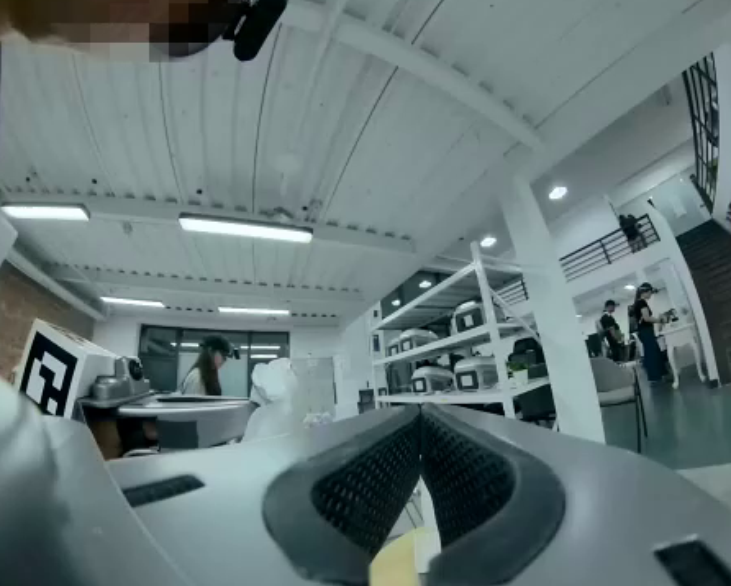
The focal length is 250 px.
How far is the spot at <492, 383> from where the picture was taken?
5.2 ft.
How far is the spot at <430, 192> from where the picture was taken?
7.4 ft.
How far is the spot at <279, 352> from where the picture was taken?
19.0 ft.
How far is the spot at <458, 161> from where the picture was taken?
6.1 ft.
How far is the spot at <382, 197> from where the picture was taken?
7.7 ft.
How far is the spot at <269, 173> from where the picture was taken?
6.5 ft.
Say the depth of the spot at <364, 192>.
7.4 ft.
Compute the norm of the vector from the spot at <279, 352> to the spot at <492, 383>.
16.9 ft.
